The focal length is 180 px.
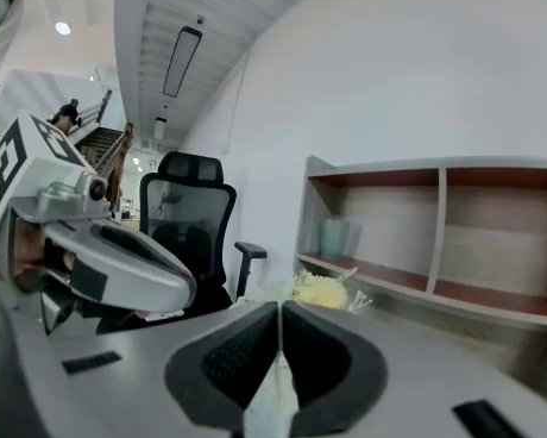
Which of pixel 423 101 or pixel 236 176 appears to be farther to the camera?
pixel 236 176

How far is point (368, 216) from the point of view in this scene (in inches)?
17.50

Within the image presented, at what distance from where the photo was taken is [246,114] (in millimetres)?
1130

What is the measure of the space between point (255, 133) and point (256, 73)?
61.4 centimetres

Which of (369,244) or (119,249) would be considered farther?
(369,244)

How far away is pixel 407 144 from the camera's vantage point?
0.366 meters

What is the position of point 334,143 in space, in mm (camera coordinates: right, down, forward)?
(203, -251, 549)

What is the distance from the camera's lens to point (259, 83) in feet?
3.438

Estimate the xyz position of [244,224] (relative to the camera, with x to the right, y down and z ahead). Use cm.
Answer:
(-15.8, 3.0, 96.7)

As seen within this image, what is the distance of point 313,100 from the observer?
2.101ft

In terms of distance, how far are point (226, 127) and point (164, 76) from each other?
1.752 m

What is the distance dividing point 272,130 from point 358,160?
0.529 meters

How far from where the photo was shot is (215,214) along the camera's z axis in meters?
0.971

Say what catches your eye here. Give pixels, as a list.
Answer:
- pack [270, 414]

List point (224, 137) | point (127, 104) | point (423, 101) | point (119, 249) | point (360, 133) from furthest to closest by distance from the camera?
point (127, 104) > point (224, 137) > point (360, 133) > point (423, 101) > point (119, 249)

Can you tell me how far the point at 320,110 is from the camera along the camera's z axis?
609 mm

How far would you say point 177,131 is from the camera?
3726 millimetres

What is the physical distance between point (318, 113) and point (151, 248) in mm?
702
